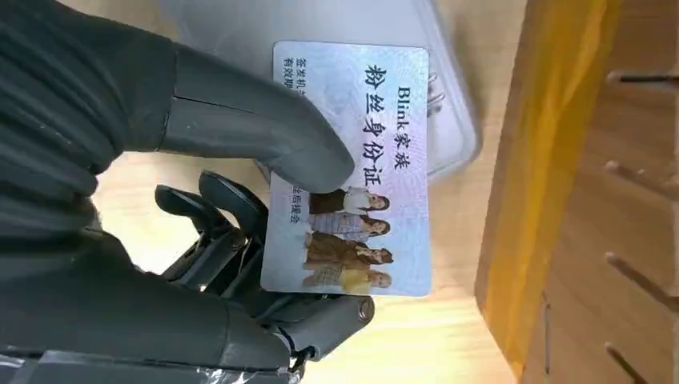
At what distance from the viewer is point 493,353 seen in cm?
19.0

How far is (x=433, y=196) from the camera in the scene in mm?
160

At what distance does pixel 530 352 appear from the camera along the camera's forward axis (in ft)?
0.41

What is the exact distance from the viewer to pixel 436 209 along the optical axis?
0.16m

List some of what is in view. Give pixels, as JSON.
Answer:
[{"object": "card", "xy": [388, 176]}]

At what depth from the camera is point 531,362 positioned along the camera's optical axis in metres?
0.13

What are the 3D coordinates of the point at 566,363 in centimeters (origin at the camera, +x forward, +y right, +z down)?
(10.6, 7.0, 5.3)

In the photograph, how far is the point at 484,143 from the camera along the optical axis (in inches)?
5.95

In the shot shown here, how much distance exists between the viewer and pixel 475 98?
14.5 cm

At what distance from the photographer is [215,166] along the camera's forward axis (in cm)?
16.3
